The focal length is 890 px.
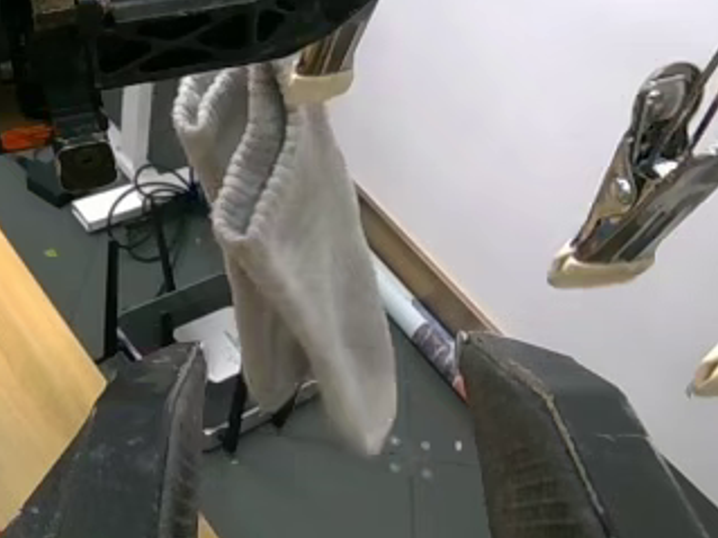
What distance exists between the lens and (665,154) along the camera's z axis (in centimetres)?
20.3

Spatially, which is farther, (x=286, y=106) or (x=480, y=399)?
(x=286, y=106)

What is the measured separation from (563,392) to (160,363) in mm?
40

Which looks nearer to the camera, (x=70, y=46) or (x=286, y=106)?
(x=70, y=46)

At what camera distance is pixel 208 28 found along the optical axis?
20.3 cm

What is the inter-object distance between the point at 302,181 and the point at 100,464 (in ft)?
0.738

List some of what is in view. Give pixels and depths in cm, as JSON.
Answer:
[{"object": "grey sock", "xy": [289, 269], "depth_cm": 31.2}]

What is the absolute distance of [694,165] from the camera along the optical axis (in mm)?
205

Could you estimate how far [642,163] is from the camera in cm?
20.4

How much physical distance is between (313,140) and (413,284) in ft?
3.734

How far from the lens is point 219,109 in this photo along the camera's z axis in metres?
0.292

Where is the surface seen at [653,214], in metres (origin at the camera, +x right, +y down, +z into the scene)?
(0.068, -0.012, 0.213)

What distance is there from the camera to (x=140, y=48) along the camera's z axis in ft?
0.656

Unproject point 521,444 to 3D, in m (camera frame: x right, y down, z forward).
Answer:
(0.015, 0.016, 0.083)

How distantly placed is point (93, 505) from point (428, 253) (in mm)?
1313

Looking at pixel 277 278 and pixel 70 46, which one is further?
pixel 277 278

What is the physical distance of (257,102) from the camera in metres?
0.278

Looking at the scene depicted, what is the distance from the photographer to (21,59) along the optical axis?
191 mm
